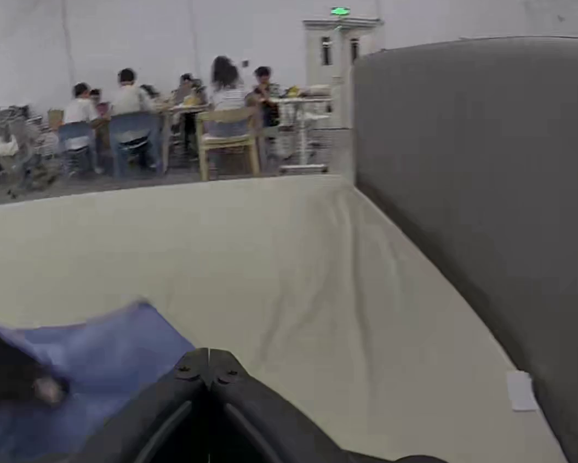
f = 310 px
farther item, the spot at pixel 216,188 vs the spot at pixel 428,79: the spot at pixel 216,188
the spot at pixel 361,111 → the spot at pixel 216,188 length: 67.2 cm
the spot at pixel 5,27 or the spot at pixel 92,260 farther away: the spot at pixel 5,27
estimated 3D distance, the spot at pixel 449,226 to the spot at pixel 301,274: 36.7 cm
